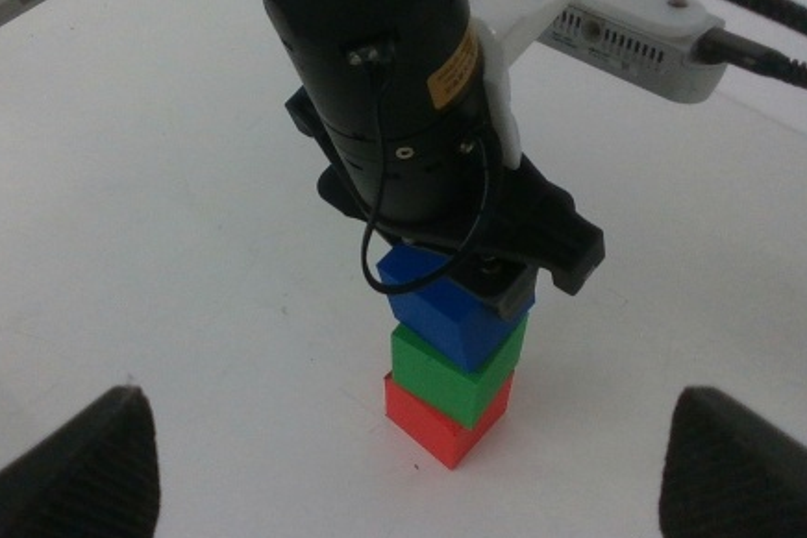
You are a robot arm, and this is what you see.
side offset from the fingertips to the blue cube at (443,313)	26mm right
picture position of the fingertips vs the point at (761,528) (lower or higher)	higher
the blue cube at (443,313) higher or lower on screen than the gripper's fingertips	higher
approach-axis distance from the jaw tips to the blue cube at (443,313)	221mm
